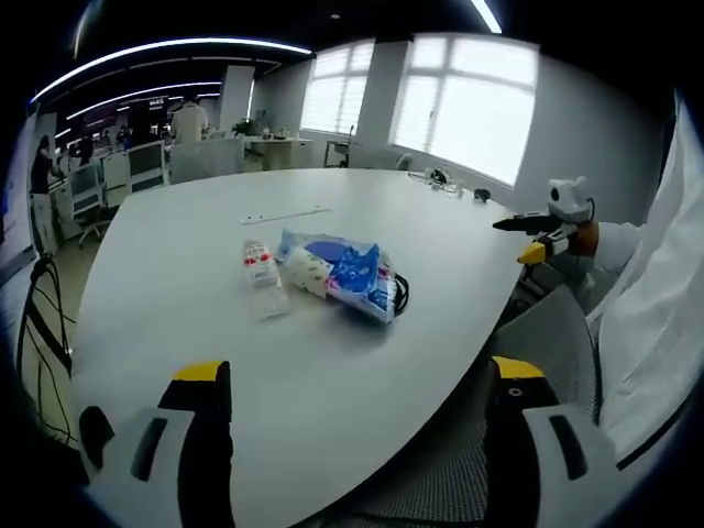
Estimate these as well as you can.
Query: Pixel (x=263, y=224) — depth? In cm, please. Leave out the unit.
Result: 56
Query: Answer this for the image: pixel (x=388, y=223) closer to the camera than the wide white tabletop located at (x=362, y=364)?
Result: No.
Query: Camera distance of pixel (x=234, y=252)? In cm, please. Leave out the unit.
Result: 43
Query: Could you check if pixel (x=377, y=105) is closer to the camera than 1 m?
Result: No.
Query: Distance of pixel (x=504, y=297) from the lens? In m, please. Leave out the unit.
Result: 0.47
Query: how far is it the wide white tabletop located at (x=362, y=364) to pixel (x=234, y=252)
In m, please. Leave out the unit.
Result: 0.34
